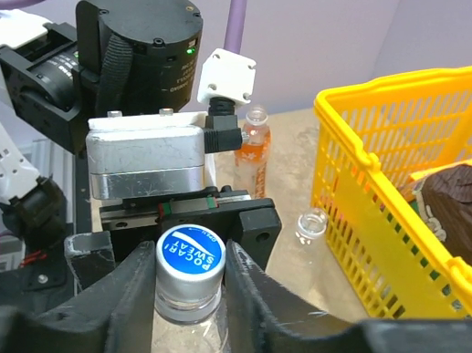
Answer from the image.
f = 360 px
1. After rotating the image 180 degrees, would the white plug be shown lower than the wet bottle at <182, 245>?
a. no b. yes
b
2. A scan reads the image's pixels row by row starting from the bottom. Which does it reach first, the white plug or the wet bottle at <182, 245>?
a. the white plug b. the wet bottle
b
